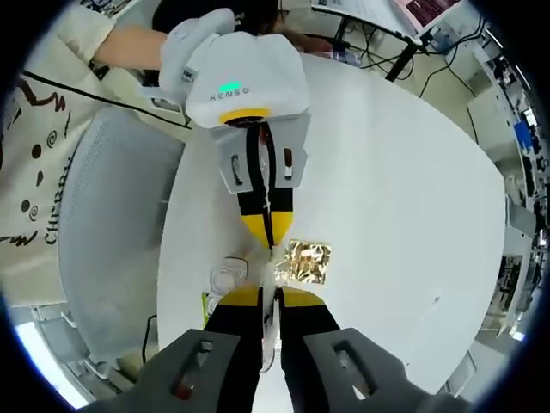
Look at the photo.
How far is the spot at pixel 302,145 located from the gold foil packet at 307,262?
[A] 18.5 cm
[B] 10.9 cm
[A]
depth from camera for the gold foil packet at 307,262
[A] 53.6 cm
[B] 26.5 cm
[B]
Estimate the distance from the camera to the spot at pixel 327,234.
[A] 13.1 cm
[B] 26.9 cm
[B]
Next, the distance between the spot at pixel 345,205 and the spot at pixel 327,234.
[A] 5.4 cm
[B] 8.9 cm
[A]
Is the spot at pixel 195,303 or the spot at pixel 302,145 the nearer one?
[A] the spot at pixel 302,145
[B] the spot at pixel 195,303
[A]
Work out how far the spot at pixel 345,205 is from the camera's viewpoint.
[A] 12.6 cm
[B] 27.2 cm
[B]
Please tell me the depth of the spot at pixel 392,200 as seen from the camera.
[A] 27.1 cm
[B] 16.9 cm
[A]
